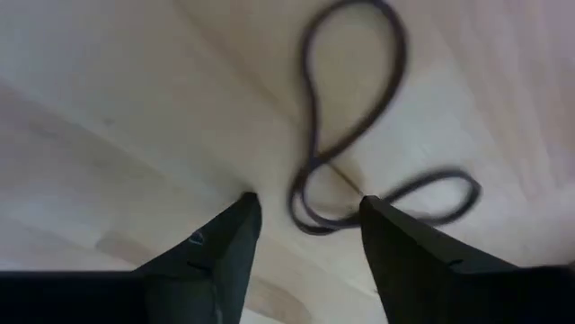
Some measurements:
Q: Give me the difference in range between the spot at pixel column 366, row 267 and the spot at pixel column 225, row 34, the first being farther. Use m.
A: 0.071
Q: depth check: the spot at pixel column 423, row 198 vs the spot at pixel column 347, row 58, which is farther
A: spot at pixel column 423, row 198
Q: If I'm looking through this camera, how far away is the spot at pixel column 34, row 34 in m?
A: 0.069
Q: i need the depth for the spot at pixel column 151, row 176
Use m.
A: 0.096
